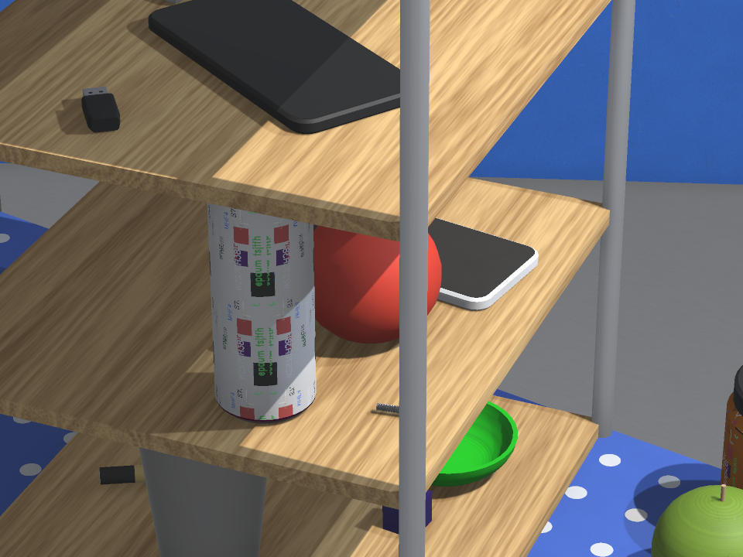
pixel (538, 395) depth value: 3.3 m
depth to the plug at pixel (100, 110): 1.3 m
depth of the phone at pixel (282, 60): 1.3 m
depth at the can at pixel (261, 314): 1.3 m
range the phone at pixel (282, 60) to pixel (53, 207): 2.5 m
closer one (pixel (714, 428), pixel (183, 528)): pixel (183, 528)
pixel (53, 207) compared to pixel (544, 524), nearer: pixel (544, 524)
